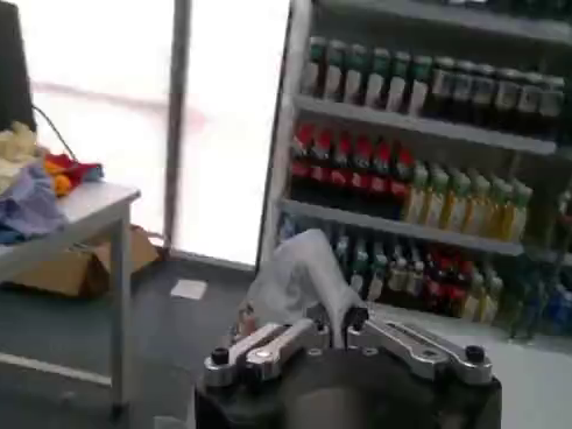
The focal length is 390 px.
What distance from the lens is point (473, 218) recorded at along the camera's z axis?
1.296 meters

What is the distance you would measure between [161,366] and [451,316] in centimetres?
111.5

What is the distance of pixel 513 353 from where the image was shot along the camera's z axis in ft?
1.908

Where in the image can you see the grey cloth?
(296,271)

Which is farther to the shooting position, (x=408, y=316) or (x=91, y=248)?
(x=91, y=248)

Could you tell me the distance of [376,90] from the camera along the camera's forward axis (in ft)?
4.154

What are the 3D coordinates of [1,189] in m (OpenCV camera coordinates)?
(-0.524, -0.046, 0.744)

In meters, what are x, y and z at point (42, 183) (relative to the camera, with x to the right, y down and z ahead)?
(-0.501, -0.063, 0.827)

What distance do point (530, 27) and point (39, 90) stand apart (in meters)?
2.254

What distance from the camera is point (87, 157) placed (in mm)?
2161

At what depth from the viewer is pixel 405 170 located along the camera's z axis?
1304 mm

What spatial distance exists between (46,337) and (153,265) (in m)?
0.677

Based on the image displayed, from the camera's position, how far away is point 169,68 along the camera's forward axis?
1.937m

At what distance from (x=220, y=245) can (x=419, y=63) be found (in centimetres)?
140.7

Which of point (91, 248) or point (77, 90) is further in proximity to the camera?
point (77, 90)

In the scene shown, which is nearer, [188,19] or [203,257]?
[188,19]

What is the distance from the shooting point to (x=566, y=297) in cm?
130.3

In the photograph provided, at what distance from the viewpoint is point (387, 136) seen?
157.2cm
